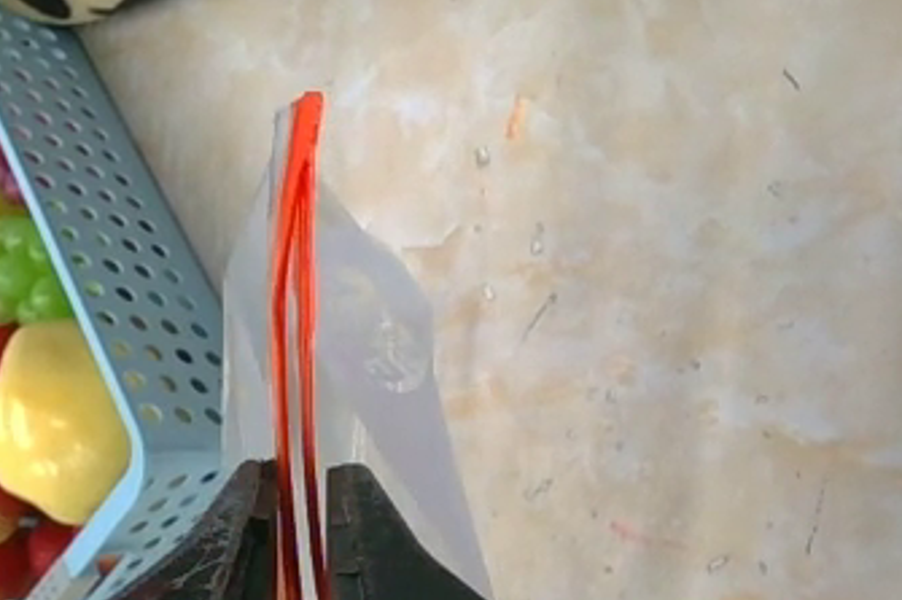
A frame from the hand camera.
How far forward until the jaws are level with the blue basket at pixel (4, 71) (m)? 0.309 m forward.
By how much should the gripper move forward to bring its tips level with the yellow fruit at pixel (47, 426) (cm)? About 13.9 cm.
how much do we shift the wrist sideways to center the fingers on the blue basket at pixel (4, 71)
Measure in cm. Something like 13.8 cm left.
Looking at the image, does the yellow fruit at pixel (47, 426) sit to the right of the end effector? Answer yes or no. No
